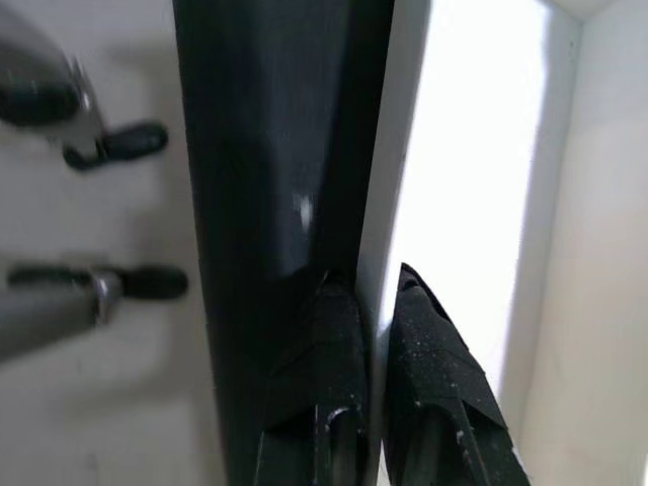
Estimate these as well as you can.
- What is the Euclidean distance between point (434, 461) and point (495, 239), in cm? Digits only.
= 10.6
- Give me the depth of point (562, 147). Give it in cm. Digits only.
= 16.8
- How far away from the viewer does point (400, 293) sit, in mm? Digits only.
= 80
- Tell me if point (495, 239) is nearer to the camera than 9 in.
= yes
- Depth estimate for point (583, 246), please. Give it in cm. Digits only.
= 15.7
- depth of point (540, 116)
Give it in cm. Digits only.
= 16.1
